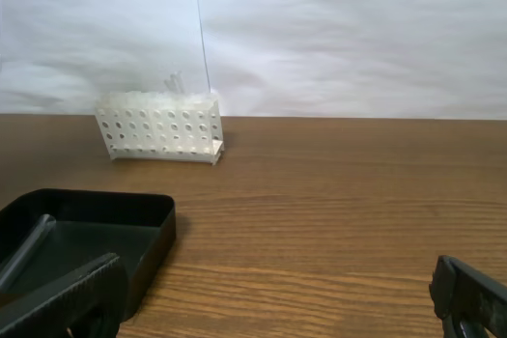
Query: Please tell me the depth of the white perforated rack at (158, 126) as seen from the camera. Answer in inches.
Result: 18.2
